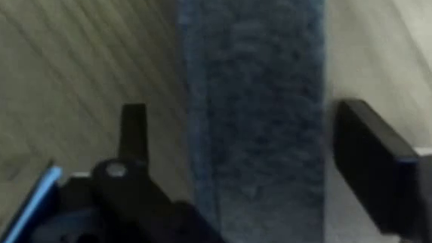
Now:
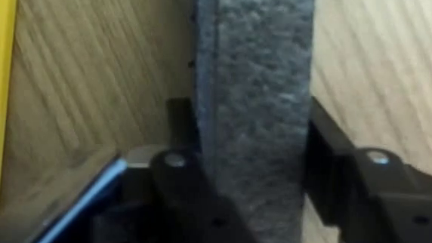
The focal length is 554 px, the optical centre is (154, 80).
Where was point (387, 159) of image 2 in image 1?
on the gripper
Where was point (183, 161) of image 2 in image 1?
on the gripper
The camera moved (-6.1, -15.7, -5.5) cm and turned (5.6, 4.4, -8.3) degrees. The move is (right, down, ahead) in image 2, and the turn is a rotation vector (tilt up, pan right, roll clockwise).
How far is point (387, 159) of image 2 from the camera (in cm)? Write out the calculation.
Match in image 1: it moves with the camera, so can't triangulate
Depth ≈ 12.6 cm
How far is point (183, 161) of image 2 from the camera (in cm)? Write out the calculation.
Match in image 1: it moves with the camera, so can't triangulate
Depth ≈ 12.6 cm
